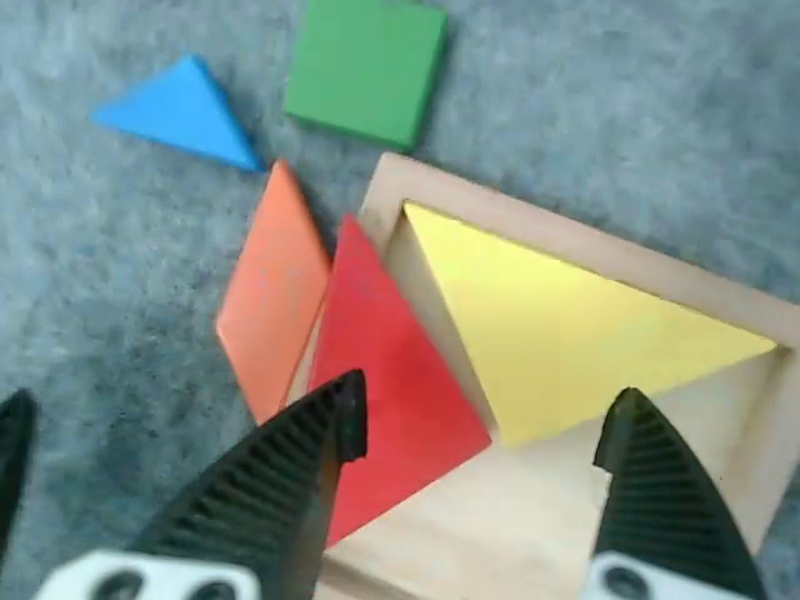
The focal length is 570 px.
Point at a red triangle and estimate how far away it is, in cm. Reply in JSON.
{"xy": [381, 376], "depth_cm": 14.8}
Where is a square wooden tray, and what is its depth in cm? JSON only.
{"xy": [538, 224], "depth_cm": 14.5}
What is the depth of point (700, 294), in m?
0.14
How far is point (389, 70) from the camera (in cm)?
14.7
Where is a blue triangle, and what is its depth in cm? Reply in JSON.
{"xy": [181, 111], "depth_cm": 15.3}
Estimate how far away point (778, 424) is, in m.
0.14
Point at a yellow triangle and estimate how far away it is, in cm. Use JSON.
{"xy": [550, 344], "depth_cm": 14.6}
